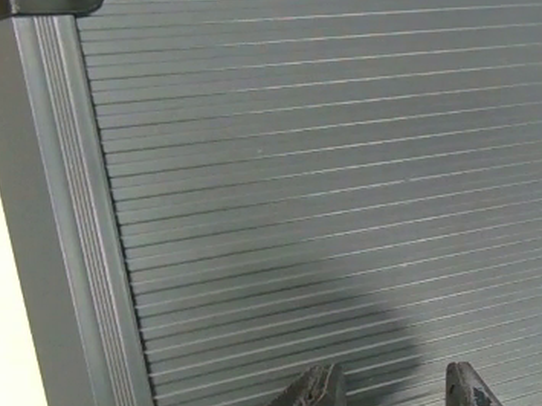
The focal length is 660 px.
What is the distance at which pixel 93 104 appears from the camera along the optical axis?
14.6 centimetres

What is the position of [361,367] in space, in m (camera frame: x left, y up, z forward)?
(-0.021, -0.038, 0.150)

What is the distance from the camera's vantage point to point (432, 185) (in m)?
0.15

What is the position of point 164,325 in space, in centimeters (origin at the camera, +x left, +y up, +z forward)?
(2.2, -2.6, 14.5)

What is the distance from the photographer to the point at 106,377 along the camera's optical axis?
0.14 m

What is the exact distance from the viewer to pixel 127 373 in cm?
14.4

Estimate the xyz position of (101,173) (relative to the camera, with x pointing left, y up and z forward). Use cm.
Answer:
(3.3, 0.6, 14.5)

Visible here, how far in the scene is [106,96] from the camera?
5.76 inches

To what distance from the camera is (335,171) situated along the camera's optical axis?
0.495 ft

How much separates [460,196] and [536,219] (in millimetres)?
22

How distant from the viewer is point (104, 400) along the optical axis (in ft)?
0.47

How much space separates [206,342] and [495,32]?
99 mm

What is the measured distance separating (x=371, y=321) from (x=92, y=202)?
64 mm

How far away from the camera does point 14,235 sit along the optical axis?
14.8 centimetres

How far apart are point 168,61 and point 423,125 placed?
5.7 cm

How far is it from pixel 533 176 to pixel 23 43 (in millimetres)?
114

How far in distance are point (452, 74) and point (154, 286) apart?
83 millimetres

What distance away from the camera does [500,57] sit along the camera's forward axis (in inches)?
6.16
